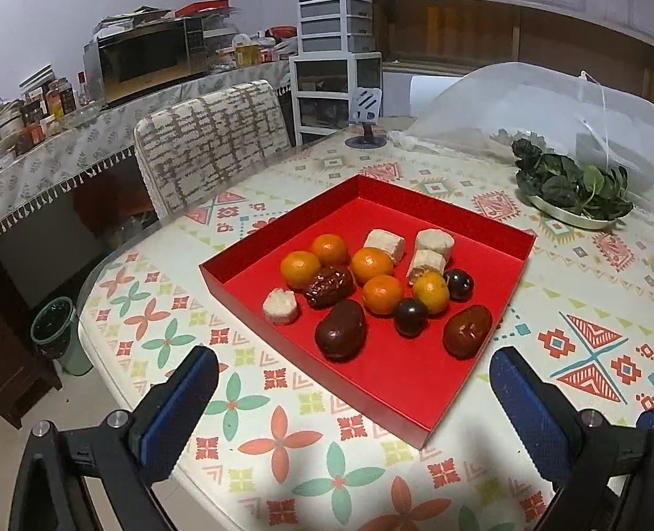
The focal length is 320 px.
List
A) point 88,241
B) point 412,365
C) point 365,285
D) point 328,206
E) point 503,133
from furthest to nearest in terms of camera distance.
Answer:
1. point 88,241
2. point 503,133
3. point 328,206
4. point 365,285
5. point 412,365

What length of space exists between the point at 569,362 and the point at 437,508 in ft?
0.522

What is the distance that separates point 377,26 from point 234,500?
185.1 centimetres

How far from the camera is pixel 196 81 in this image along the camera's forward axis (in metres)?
1.099

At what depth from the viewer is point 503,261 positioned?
0.975 feet

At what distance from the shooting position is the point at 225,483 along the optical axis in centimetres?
16.2

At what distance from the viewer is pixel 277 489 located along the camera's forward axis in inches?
6.28

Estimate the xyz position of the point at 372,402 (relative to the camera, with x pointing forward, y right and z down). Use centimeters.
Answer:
(17.4, 2.5, 8.0)

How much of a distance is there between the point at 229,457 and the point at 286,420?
0.157 feet

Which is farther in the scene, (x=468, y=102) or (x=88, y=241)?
(x=88, y=241)

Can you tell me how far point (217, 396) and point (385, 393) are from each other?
0.121 metres

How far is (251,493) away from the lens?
0.158 m

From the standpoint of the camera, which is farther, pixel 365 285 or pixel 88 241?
pixel 88 241

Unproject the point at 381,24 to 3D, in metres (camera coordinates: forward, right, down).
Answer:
(1.346, 0.260, -1.285)

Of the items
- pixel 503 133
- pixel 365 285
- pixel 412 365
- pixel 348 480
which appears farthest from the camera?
pixel 503 133

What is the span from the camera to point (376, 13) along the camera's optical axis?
128.1cm

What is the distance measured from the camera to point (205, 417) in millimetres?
200

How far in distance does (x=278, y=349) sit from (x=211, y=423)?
0.076 metres

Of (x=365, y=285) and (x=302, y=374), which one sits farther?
(x=365, y=285)

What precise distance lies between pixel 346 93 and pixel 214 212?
1.233 meters

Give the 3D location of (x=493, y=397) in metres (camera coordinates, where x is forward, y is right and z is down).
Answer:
(0.192, 0.115, 0.095)

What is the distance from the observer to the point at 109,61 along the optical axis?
80.5 cm

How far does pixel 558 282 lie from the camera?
26.8 centimetres
